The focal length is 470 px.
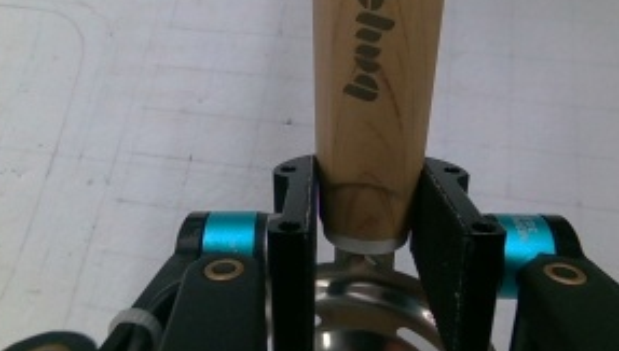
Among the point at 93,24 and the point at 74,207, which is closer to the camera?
the point at 74,207

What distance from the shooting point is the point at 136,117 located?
0.626ft

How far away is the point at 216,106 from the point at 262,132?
22 millimetres

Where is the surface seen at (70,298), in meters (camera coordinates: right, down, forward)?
(-0.086, 0.044, 0.170)

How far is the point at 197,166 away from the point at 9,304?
0.272 ft

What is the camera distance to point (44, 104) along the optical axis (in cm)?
19.7

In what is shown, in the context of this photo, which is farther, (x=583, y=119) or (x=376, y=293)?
(x=583, y=119)

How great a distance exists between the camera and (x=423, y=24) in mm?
78

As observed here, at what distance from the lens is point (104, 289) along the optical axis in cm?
16.9

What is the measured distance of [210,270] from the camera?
6.7cm

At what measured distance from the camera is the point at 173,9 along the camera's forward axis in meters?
0.21

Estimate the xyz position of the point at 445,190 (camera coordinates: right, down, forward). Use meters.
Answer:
(0.024, 0.003, 0.082)

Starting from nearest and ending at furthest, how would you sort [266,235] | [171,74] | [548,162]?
[266,235], [548,162], [171,74]

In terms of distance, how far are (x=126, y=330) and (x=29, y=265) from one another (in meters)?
0.14

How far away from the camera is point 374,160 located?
0.275 ft

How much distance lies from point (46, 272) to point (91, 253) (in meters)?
0.02

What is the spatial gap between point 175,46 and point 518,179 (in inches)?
5.83

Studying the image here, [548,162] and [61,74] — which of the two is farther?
[61,74]

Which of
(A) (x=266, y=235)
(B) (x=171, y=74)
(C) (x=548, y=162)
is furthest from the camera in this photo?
(B) (x=171, y=74)

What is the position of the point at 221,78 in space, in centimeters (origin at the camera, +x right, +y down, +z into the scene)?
(-3.6, -4.0, 19.3)

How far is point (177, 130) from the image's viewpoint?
18.7cm

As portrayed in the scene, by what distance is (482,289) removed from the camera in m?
0.07
